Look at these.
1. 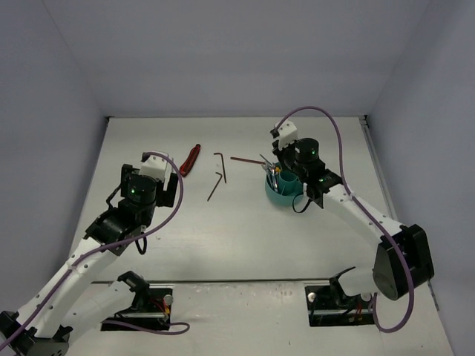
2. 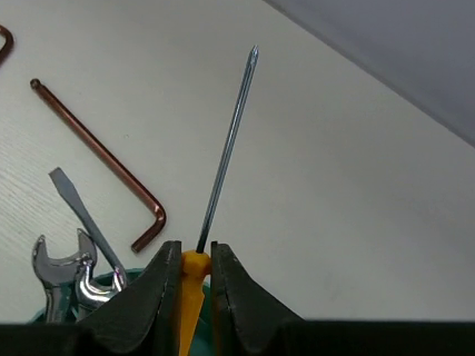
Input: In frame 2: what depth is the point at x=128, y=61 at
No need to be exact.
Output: ~15in.
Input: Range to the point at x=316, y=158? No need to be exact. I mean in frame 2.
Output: ~16in.
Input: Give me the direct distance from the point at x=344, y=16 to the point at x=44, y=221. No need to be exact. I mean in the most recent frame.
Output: ~14in.
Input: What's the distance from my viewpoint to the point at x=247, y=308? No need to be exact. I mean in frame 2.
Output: ~3in.
